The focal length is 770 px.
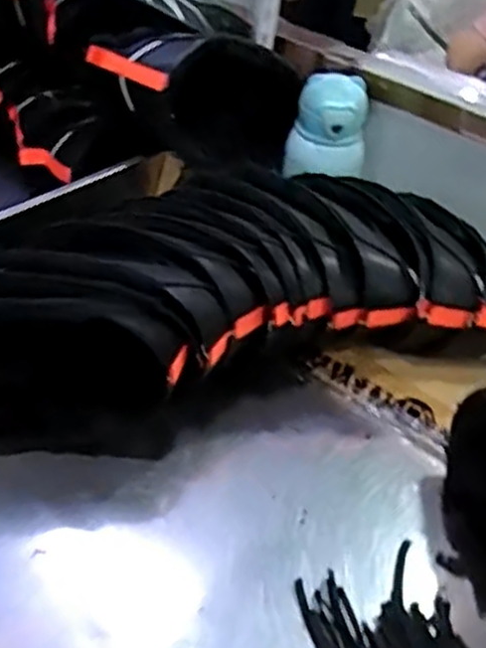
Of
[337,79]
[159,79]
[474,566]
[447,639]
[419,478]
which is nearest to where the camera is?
[447,639]

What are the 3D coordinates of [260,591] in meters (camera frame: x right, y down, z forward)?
(0.012, 0.174, 0.503)

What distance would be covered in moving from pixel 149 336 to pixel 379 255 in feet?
0.670

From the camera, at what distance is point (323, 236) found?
0.617 metres

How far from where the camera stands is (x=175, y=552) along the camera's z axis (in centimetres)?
51.9

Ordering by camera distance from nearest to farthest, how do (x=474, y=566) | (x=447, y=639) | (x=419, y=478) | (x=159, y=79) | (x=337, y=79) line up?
1. (x=447, y=639)
2. (x=474, y=566)
3. (x=419, y=478)
4. (x=159, y=79)
5. (x=337, y=79)

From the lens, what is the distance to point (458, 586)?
0.528 meters

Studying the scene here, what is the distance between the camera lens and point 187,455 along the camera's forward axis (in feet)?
1.907

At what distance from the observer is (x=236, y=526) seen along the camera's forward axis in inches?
21.12

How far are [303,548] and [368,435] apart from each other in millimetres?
128

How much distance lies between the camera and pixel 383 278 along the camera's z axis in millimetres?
623

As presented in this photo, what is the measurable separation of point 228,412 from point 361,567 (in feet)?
0.535

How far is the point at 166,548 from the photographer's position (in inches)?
20.51

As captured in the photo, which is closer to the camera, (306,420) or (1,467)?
(1,467)

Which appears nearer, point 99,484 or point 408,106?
point 99,484

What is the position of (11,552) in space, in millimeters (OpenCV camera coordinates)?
(-154, 152, 511)

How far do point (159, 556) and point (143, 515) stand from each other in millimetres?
33

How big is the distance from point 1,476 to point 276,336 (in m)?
0.231

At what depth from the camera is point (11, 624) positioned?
0.475 meters

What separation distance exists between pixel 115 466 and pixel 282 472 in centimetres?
12.5

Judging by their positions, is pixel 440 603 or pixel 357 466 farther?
pixel 357 466

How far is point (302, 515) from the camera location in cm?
55.3

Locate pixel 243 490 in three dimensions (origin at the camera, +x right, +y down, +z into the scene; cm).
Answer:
(0.0, 12.1, 56.1)
